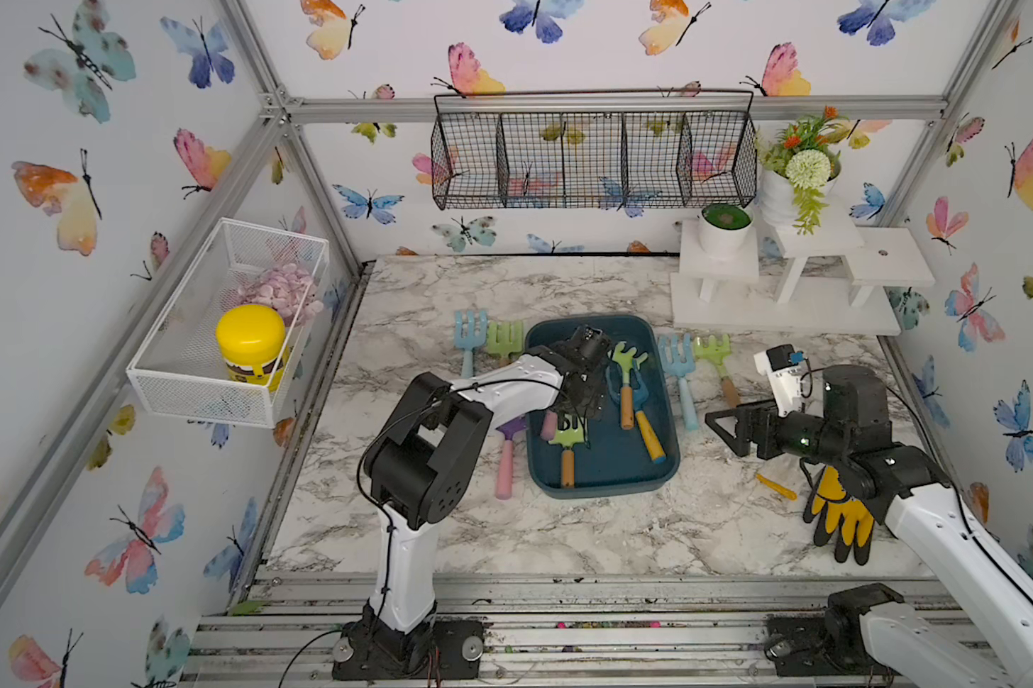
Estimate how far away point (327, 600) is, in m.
0.824
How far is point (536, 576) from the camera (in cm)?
83.4
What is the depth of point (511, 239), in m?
1.250
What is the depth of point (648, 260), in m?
1.245
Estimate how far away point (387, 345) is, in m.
1.105
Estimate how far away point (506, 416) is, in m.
0.624
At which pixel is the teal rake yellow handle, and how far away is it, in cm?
(656, 447), 92.7 cm
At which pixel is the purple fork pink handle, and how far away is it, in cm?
(505, 469), 91.3 cm
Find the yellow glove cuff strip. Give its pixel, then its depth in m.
(789, 493), 0.885 m
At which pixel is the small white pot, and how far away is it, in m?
(724, 228), 0.965 m
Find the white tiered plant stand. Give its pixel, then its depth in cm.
(828, 279), 122.4 cm
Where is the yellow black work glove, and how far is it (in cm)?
(831, 513), 86.1 cm
